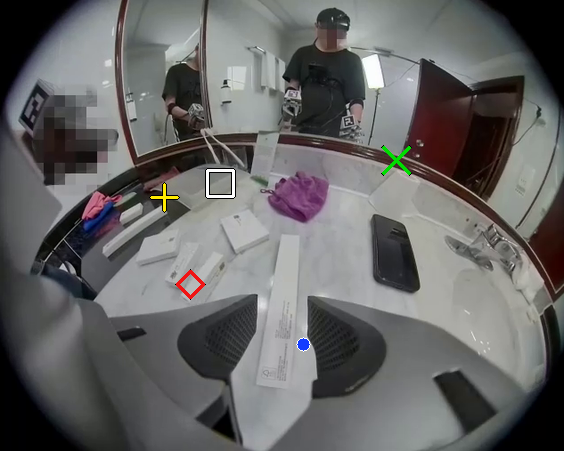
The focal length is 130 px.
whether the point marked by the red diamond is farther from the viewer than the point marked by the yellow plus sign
No.
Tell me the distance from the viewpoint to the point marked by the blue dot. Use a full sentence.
The point marked by the blue dot appears at a camera distance of 11.2 cm.
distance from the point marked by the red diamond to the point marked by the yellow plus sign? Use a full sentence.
The vector from the point marked by the red diamond to the point marked by the yellow plus sign has a length of 37.7 cm.
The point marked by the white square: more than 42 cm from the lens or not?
No.
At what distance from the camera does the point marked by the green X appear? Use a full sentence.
Measured from the camera, the point marked by the green X is 25.9 cm away.
